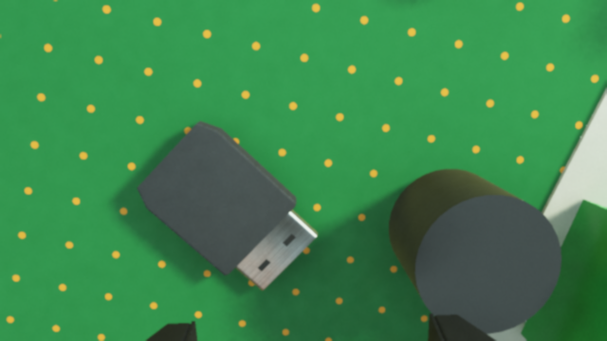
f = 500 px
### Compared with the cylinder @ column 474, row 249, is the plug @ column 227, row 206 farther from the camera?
yes

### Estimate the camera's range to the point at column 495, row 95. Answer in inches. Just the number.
6.0

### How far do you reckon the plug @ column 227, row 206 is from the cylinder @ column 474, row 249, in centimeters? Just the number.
6.9

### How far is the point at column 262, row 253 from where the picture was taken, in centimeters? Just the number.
15.2

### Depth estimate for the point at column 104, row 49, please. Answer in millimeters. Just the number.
145

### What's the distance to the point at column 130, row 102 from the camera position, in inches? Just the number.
5.8

